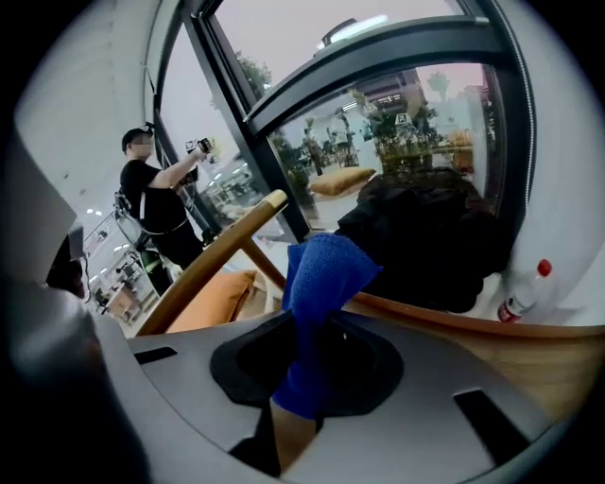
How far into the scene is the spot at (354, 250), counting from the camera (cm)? 10.0
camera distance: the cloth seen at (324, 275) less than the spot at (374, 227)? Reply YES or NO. YES
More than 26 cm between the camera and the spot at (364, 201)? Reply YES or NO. YES
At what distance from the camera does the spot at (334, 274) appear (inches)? 3.7
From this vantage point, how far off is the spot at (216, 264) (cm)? 13.9
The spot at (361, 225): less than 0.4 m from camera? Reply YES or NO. YES
